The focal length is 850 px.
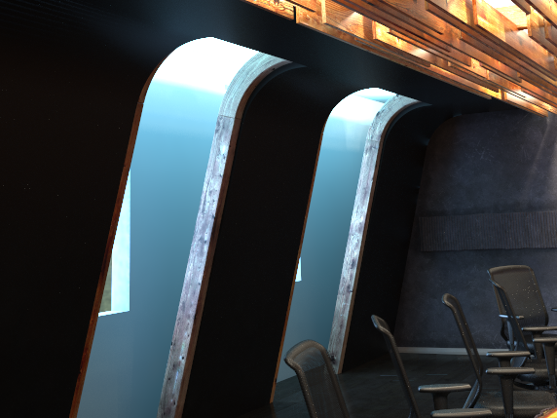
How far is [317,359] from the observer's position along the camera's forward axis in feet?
13.0

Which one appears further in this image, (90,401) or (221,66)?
(221,66)

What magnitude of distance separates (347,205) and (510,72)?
510 centimetres

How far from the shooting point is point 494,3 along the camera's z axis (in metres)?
7.32

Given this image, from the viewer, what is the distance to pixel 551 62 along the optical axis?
7302 millimetres

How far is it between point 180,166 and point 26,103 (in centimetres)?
350

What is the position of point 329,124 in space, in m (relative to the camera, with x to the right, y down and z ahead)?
(0.71, -1.16, 11.87)

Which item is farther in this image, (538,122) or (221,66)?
(538,122)

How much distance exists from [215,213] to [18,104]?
102 inches

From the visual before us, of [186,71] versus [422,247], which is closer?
[186,71]

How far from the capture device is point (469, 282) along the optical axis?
11.5m

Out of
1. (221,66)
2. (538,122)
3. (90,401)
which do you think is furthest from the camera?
(538,122)

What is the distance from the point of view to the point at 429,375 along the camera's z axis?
33.4ft

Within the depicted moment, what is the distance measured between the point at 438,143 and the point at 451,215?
97 centimetres

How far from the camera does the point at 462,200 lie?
1152cm

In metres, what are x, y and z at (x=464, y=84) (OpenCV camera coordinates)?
(1.72, -1.13, 7.80)

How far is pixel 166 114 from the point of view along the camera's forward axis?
28.0 ft

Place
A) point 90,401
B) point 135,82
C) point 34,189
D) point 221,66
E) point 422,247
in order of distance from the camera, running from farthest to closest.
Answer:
1. point 422,247
2. point 221,66
3. point 90,401
4. point 135,82
5. point 34,189

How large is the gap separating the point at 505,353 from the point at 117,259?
3.65 metres

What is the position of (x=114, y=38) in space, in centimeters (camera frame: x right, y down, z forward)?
(-108, -110, 553)

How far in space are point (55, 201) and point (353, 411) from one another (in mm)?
4020

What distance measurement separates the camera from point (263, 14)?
208 inches

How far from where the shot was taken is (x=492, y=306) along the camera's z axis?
11.4m
